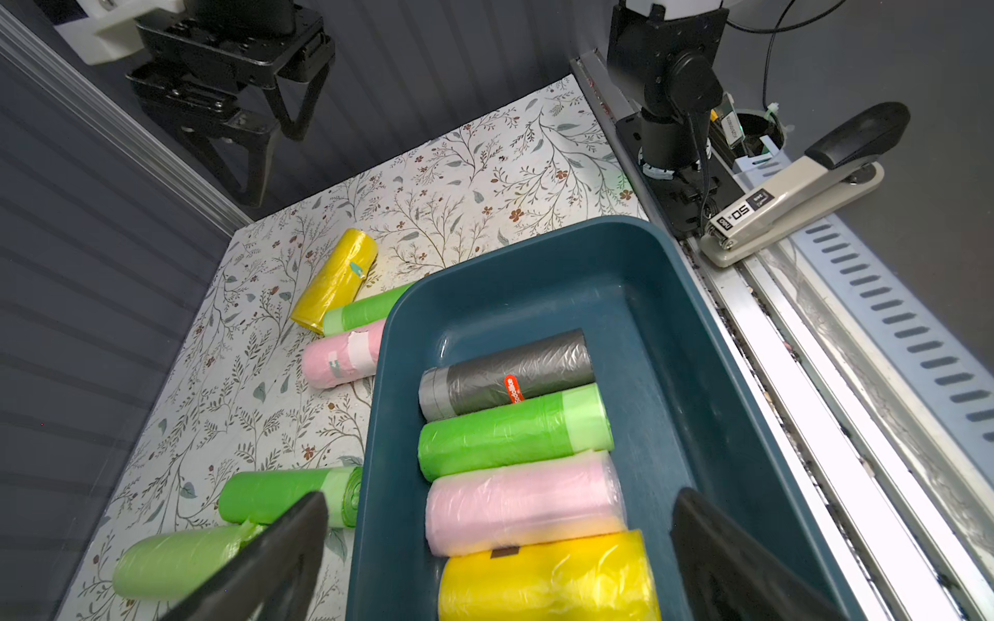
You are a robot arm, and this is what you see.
Operator: Next target the yellow roll at [585, 578]: what gripper-frame move gets the fingertips there? Use cm. A rough figure will do. Say it as you would aloud.
Robot: five centimetres right / twelve centimetres down / five centimetres forward
Operator: Figure out whether the pink roll at [557, 499] lies left or right of the hand.
Robot: right
Operator: how much left or right till im lined up with the green roll at [554, 425]
Use cm. A rough figure will do. Say it as you would aloud.
Robot: four centimetres right
Operator: How far forward until the jaws are level with the green roll at [554, 425]? Use cm. A rough figure will do. Say it as you would aloud.
Robot: twelve centimetres
Operator: I'd like the distance from the camera to the pink roll at [557, 499]. Use cm. A rough figure will do. Say it as you would aloud.
Robot: twenty-one centimetres
